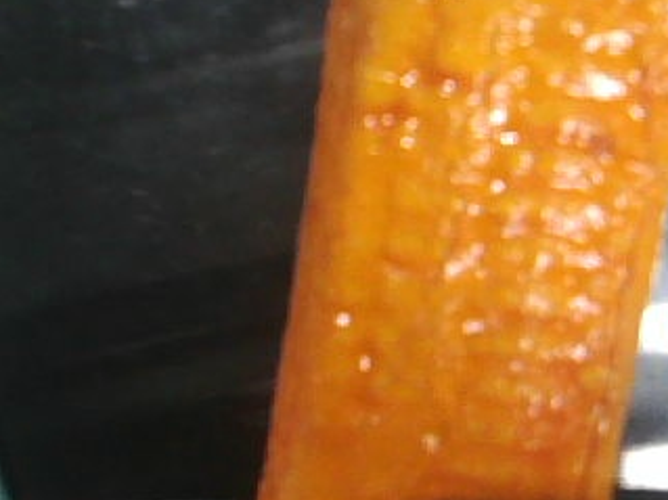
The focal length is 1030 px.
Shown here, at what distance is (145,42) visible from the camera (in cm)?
13.6

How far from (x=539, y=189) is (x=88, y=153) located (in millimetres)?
68

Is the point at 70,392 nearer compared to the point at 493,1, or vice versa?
the point at 493,1

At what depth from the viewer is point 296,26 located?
0.438 feet

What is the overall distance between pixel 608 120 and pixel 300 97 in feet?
0.166

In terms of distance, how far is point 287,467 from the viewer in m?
0.104

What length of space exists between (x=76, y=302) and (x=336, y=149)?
5.6 centimetres

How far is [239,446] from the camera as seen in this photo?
0.466ft

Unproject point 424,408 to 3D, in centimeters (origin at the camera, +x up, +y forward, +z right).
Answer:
(-1.5, 9.8, 0.9)

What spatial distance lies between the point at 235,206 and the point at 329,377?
0.142 feet

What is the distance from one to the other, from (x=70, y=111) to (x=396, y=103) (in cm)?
5.8

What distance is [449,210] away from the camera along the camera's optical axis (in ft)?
0.314

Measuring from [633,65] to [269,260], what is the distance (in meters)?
0.059

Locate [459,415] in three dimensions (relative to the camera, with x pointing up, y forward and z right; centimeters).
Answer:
(-1.6, 9.7, 1.2)

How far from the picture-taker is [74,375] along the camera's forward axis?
143mm

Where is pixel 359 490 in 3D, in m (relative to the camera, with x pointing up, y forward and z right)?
(-0.023, 0.099, 0.002)

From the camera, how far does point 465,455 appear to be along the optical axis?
0.319ft

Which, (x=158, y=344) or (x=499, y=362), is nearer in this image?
(x=499, y=362)

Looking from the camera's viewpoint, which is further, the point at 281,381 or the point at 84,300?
the point at 84,300

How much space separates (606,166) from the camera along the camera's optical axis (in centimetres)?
9.5

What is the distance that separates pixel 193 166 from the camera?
137 millimetres
